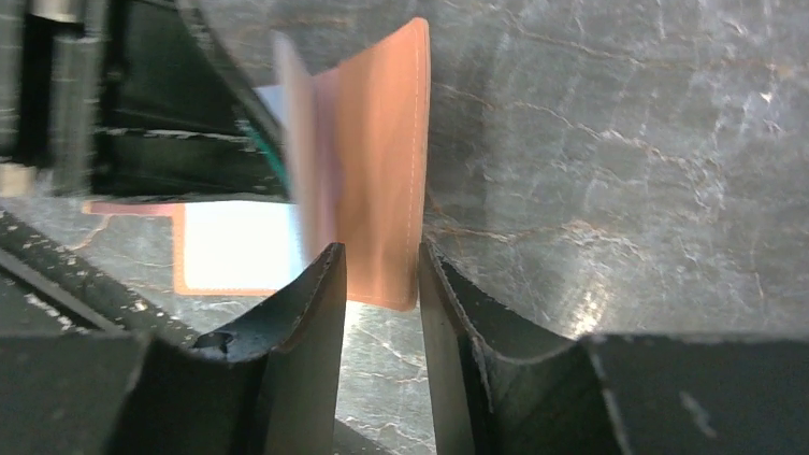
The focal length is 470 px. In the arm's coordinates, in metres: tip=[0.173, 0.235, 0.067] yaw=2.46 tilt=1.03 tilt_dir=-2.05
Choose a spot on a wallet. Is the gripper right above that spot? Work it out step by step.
Wallet: at (352, 110)
Going straight down, the gripper lands at: (392, 251)
Gap right in the picture: about -0.023 m
Gap up in the picture: about 0.057 m
Picture right, in the arm's axes = (cos(yaw), sin(yaw)) = (cos(2.46), sin(2.46)) = (-0.777, 0.630)
Picture up, in the arm's axes = (-sin(yaw), cos(yaw)) = (-0.630, -0.777)
Move = gap right * picture right + gap up * picture up = -0.023 * (-0.777, 0.630) + 0.057 * (-0.630, -0.777) = (-0.018, -0.059) m
Goal = tip + move = (0.173, 0.235) + (-0.018, -0.059) = (0.155, 0.176) m
Length of the move = sqrt((-0.018)^2 + (-0.059)^2) = 0.062 m
Lined up (within 0.02 m)? 0.062 >= 0.02, so no
